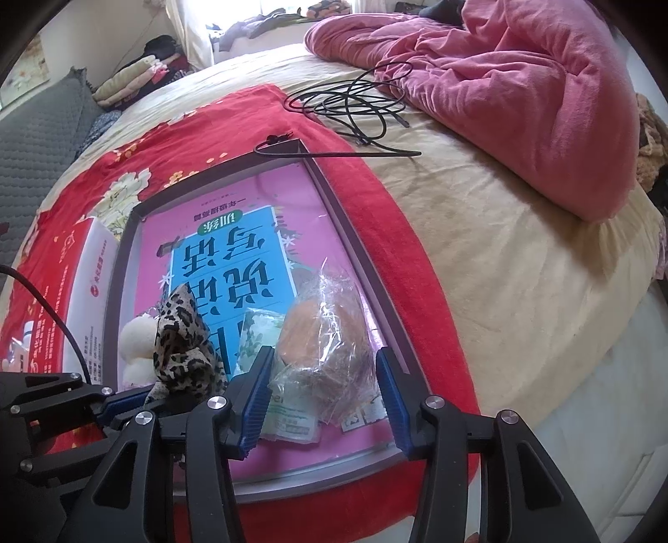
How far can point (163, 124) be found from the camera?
45.9 cm

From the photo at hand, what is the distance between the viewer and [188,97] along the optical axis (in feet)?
2.09

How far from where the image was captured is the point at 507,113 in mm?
192

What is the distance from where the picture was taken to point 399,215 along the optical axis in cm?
20.4

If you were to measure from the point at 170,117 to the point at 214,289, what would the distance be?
2.334ft

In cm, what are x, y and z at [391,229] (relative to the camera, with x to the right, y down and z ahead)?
(5.0, -4.5, 19.9)

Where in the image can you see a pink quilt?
(522,84)

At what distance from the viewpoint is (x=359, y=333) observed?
0.12 m

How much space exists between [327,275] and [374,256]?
65 mm

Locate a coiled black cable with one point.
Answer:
(355, 104)

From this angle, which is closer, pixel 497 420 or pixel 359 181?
pixel 497 420

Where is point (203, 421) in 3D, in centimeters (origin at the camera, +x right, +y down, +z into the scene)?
(-3.9, 4.2, 6.6)

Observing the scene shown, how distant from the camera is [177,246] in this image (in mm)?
233

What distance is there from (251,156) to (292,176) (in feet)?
0.18

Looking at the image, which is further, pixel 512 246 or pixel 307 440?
pixel 512 246

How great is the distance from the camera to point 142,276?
220mm

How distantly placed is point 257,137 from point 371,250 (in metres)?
0.29

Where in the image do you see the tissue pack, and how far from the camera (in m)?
[258, 333], 0.150 m

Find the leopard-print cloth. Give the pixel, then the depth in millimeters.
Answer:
(184, 341), 125 millimeters

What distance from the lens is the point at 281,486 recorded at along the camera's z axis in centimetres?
11.4

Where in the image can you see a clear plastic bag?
(326, 325)

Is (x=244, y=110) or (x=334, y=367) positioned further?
(x=244, y=110)
